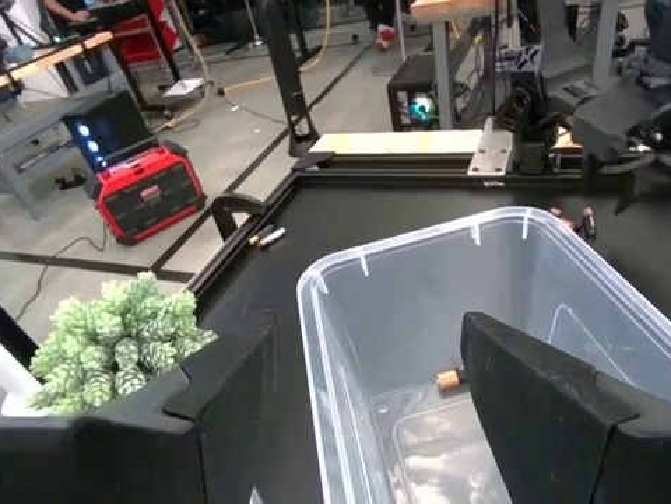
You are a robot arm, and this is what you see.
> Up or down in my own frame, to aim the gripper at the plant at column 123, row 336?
Down.
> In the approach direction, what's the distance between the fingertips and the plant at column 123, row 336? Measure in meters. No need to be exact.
0.23 m.
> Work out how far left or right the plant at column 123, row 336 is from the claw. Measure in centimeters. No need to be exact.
Left 18 cm.
